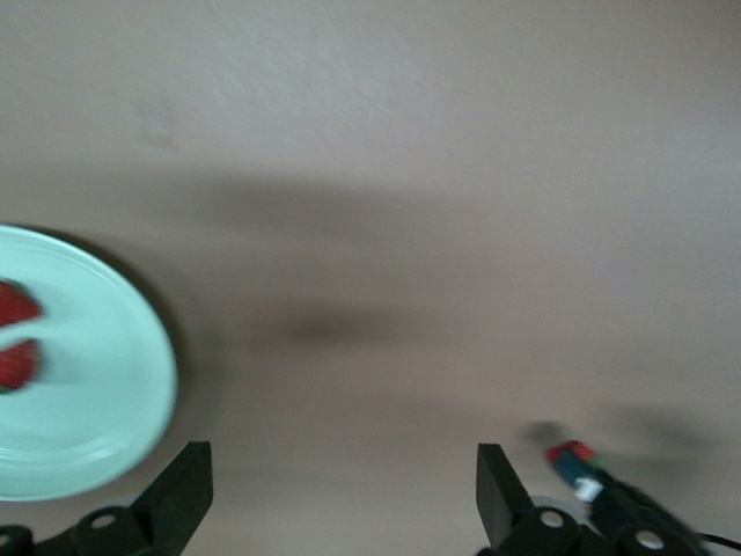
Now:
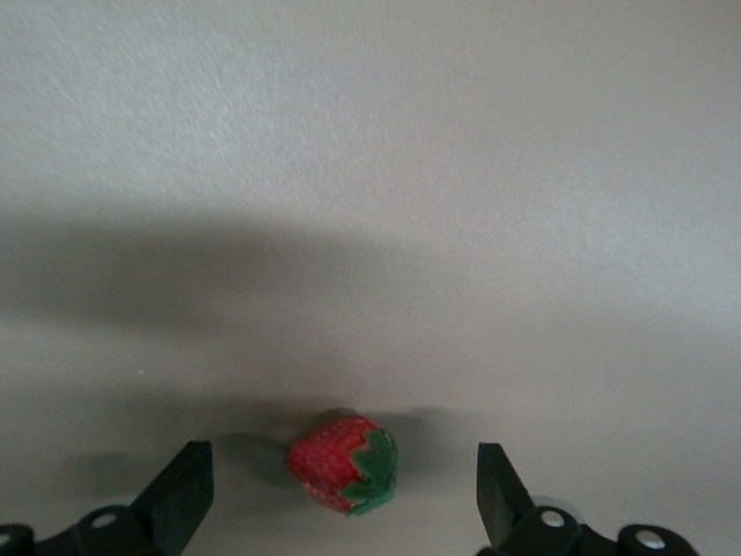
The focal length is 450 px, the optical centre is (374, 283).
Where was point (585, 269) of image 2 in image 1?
[644, 243]
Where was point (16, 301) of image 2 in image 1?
[401, 280]
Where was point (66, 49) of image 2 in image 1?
[419, 187]
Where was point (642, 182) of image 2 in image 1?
[679, 193]
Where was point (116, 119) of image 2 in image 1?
[434, 209]
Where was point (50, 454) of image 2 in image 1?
[409, 336]
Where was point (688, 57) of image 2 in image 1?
[707, 121]
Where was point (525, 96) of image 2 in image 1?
[606, 164]
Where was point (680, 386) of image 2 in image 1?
[712, 303]
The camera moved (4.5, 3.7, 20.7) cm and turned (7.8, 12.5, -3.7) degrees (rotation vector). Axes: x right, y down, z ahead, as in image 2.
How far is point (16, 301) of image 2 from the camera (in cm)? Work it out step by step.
Same point in image 1: (401, 280)
Lens distortion: small
With the camera's turn undone = (401, 280) rotated by (-7.8, -12.5, 3.7) degrees = (300, 341)
Shift in x = 300 - 16 = 284 px
Pixels from centre = 300 - 374 = -74 px
Depth = (focal length * move right - pixels from centre * move ahead) / shift = (450 * 4.5 - (-74) * 20.7) / 284 = (2025 - (-1531.8)) / 284 = 3556.8 / 284 = 12.5 cm
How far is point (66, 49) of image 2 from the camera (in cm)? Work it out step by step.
Same point in image 1: (419, 187)
Lens distortion: small
With the camera's turn undone = (419, 187) rotated by (-7.8, -12.5, 3.7) degrees = (324, 250)
Shift in x = 324 - 66 = 258 px
Pixels from centre = 324 - 374 = -50 px
Depth = (focal length * move right - pixels from centre * move ahead) / shift = (450 * 4.5 - (-50) * 20.7) / 258 = (2025 - (-1035)) / 258 = 3060 / 258 = 11.9 cm
